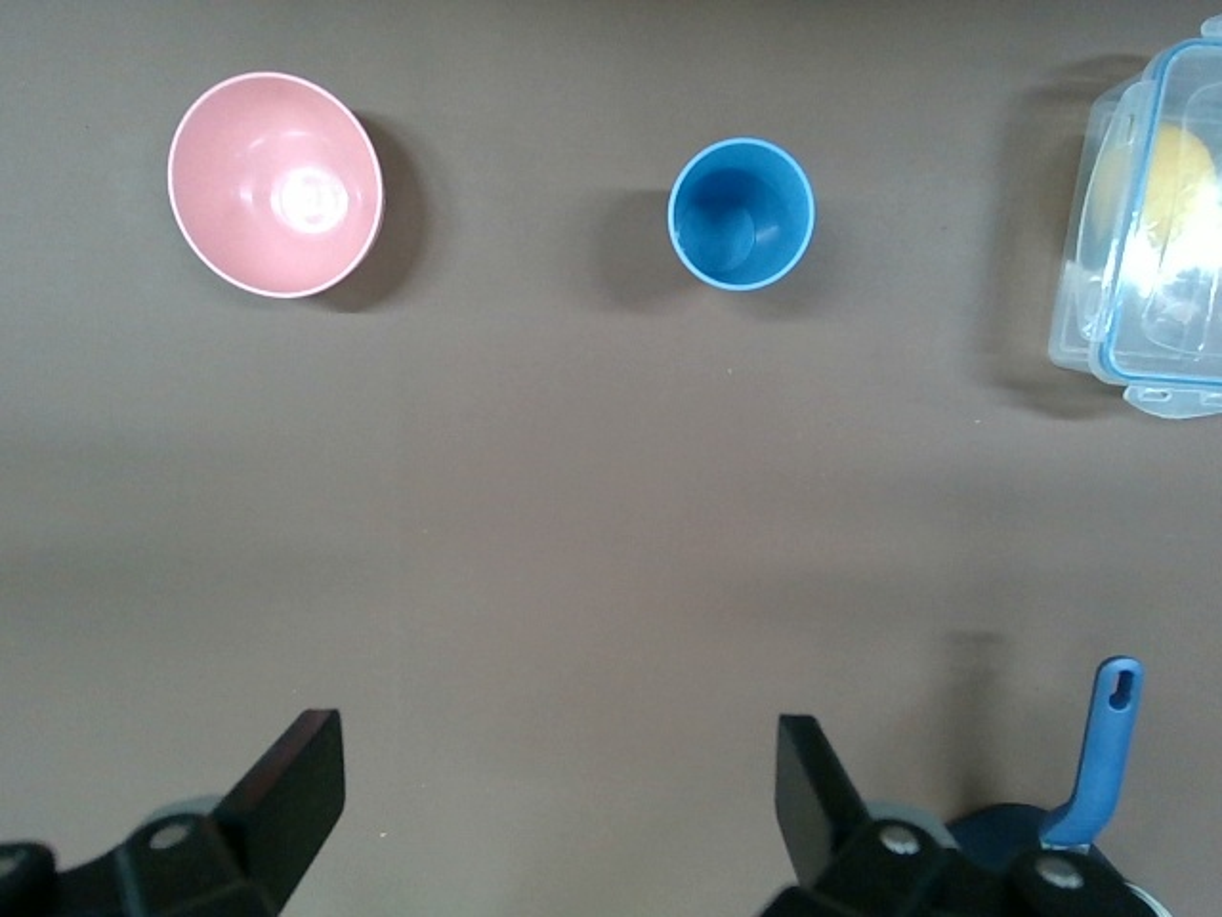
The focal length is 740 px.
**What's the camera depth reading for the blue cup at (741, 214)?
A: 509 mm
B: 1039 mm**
A

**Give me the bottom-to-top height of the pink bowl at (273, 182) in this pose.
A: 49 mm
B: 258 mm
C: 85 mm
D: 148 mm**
A

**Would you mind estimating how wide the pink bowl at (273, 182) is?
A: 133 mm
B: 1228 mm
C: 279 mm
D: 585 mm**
A

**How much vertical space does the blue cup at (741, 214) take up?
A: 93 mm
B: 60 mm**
A

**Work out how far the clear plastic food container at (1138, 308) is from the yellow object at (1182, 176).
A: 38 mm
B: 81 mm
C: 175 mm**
B

